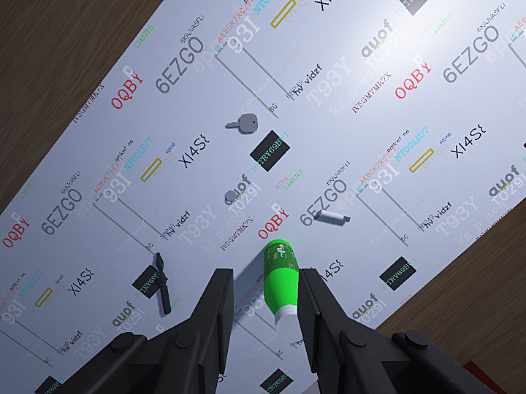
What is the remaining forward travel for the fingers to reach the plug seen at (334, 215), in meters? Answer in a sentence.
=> The fingertips would draw even with the plug seen at (334, 215) after a forward move of 0.236 m.
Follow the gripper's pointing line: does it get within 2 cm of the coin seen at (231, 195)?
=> No
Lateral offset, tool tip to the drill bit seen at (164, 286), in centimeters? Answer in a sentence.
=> Laterally, the drill bit seen at (164, 286) lies away from the gripper tips by 16.8 cm to the left.
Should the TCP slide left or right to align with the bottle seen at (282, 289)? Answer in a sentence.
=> With the gripper as reference, the bottle seen at (282, 289) sits to the right.
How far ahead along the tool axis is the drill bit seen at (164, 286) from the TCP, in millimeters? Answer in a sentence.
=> The gripper's remaining advance to be level with the drill bit seen at (164, 286) is 240 mm.
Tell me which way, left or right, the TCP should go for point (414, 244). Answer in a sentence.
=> Measured against the claw, point (414, 244) lies right.
